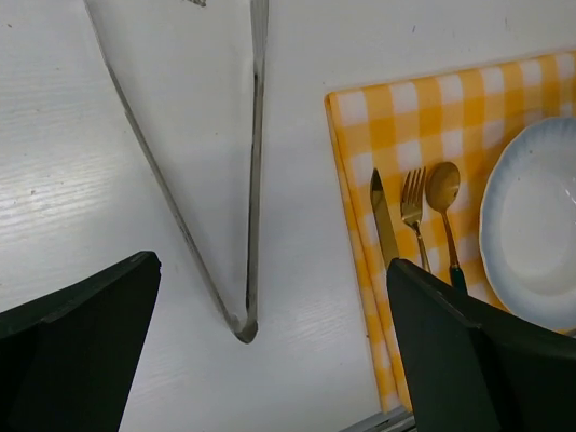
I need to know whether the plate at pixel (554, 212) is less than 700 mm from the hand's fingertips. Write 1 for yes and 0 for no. 1
